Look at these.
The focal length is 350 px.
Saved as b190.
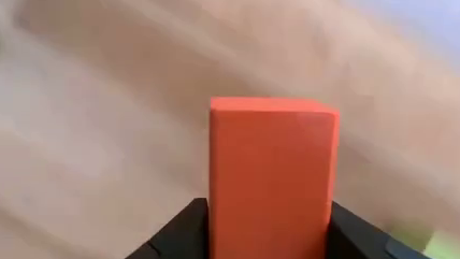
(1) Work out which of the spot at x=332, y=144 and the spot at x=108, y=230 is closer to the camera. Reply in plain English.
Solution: The nearer to the camera, of the spot at x=332, y=144 and the spot at x=108, y=230, is the spot at x=332, y=144.
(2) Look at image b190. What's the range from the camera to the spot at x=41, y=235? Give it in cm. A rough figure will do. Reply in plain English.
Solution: The distance between the camera and the spot at x=41, y=235 comes out to 17 cm.
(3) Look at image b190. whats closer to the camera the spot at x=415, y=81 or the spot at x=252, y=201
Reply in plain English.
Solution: Measured from the camera, the closer of the spot at x=415, y=81 and the spot at x=252, y=201 is the spot at x=252, y=201.
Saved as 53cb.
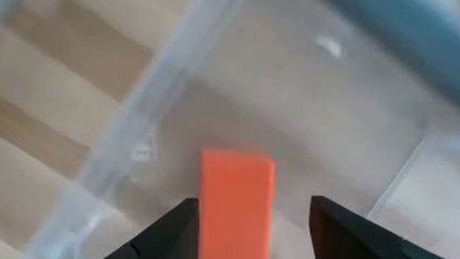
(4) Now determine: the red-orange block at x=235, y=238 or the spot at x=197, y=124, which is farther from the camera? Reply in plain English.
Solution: Between the red-orange block at x=235, y=238 and the spot at x=197, y=124, the one lying at greater depth is the spot at x=197, y=124.
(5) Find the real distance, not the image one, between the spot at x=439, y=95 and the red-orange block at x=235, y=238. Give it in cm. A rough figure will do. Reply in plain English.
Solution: The real-world distance between the spot at x=439, y=95 and the red-orange block at x=235, y=238 is approximately 13 cm.
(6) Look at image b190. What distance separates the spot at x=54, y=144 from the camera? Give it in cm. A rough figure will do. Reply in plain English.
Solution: The z-distance from the camera to the spot at x=54, y=144 is 17 cm.
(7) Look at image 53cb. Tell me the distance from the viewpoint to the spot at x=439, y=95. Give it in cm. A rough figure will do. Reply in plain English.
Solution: The estimated depth of the spot at x=439, y=95 from the camera is 18 cm.
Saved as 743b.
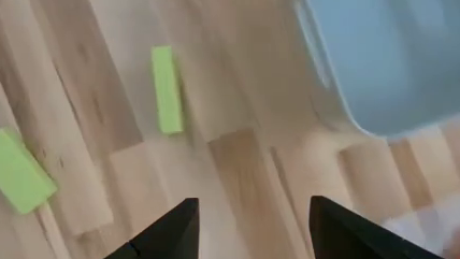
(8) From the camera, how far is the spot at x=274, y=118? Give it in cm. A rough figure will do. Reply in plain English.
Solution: From the viewpoint of this photo, the spot at x=274, y=118 is 28 cm away.
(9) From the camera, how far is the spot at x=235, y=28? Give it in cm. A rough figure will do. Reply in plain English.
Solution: In this image, the depth of the spot at x=235, y=28 is roughly 28 cm.
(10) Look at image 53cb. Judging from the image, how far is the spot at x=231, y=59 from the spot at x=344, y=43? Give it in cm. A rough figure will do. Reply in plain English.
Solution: Taking depth into account, the spot at x=231, y=59 and the spot at x=344, y=43 are 6 cm apart.
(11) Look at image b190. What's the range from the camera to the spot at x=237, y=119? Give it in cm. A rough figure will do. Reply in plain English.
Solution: From where the picture was taken, the spot at x=237, y=119 is about 8 cm away.
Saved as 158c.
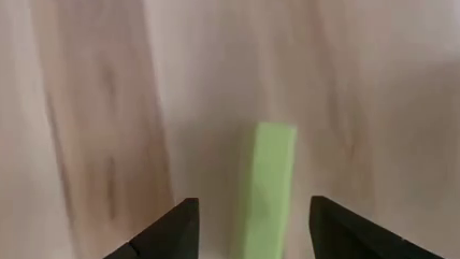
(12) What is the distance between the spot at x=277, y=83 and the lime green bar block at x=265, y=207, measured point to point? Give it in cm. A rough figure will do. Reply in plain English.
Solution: From the spot at x=277, y=83 to the lime green bar block at x=265, y=207 it is 6 cm.
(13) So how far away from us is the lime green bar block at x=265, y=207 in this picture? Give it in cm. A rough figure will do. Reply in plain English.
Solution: The distance from the camera to the lime green bar block at x=265, y=207 is 12 cm.
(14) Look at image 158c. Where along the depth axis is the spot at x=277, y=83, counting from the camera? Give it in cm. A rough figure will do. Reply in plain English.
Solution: The spot at x=277, y=83 has a depth from the camera of 15 cm.
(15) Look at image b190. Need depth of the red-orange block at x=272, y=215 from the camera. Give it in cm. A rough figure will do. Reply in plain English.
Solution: The depth of the red-orange block at x=272, y=215 is 8 cm.
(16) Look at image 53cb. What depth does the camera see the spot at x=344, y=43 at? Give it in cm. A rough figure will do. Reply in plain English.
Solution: The range from the camera to the spot at x=344, y=43 is 17 cm.
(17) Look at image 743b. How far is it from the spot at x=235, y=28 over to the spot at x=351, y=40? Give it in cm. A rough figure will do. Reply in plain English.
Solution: Straight-line distance, the spot at x=235, y=28 to the spot at x=351, y=40: 9 cm.
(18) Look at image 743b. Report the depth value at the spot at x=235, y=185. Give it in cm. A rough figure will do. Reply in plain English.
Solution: The picture puts the spot at x=235, y=185 at a depth of 28 cm.
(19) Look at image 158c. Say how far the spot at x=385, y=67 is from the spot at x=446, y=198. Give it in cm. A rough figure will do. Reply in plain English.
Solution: Taking depth into account, the spot at x=385, y=67 and the spot at x=446, y=198 are 7 cm apart.
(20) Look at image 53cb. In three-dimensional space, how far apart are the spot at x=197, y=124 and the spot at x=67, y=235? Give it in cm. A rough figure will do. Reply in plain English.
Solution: Taking depth into account, the spot at x=197, y=124 and the spot at x=67, y=235 are 9 cm apart.
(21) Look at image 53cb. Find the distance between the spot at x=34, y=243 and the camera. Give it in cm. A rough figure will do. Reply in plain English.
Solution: Judging by eye, the spot at x=34, y=243 is 17 cm from the camera.
